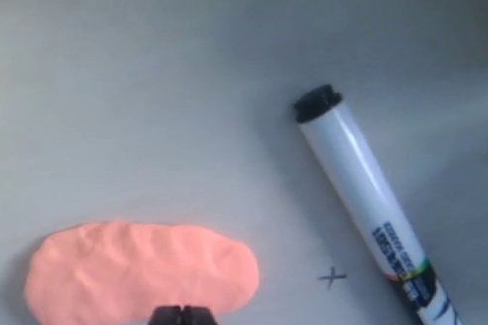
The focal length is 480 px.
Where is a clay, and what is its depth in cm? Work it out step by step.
Position in the image: (97, 274)
Opposite edges: (24, 289), (251, 253)
Size in the image = sqrt((251 - 24)^2 + (289 - 253)^2) = 230 px
True size: about 8.3 cm
Depth = focal length * true size / size in the image = 480 * 8.3 / 230 = 17.3 cm
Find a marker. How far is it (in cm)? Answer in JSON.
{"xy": [328, 127], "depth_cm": 15.4}
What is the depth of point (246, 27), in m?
0.157
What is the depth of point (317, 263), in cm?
18.2
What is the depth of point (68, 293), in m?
0.174
